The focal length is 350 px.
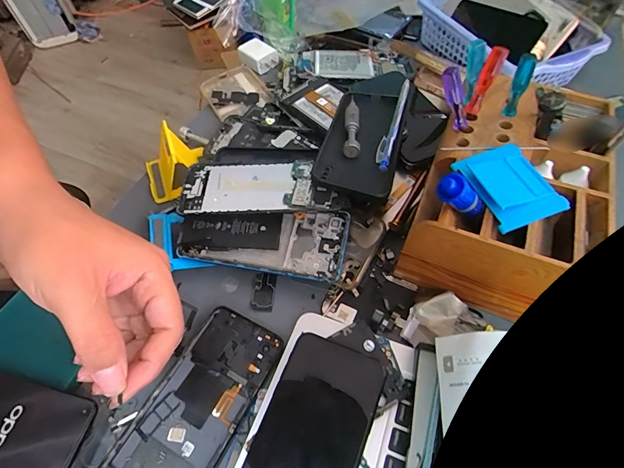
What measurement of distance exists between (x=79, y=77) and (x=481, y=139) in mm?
2033

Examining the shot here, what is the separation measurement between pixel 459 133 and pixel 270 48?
35.8 centimetres

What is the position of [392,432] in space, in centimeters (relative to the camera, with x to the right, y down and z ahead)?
(6.1, 15.2, 27.2)

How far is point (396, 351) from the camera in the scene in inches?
12.01

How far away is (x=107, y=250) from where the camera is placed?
222mm

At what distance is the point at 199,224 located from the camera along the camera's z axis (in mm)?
356

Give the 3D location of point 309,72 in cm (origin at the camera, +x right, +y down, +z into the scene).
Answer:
(-0.3, -22.1, 48.5)

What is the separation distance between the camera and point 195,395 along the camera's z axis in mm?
294

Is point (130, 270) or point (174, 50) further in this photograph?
point (174, 50)

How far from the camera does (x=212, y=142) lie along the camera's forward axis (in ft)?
1.48

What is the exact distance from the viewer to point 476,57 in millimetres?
292

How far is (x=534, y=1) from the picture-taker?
47.0 centimetres

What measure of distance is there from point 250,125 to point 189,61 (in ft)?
5.63

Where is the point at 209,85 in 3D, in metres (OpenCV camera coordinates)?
(-0.149, -0.215, 0.516)

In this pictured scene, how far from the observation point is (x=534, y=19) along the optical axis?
1.438ft

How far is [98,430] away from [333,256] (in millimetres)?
242

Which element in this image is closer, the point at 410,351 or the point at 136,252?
the point at 136,252

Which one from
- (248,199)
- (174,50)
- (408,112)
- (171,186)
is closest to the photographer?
(248,199)

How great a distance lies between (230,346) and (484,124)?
30.3cm

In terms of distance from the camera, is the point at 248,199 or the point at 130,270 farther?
the point at 248,199

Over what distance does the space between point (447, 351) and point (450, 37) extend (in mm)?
435

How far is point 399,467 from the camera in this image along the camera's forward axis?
25.9 cm

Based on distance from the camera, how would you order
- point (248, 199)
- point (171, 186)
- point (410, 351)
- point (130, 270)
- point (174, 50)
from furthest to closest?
point (174, 50), point (171, 186), point (248, 199), point (410, 351), point (130, 270)
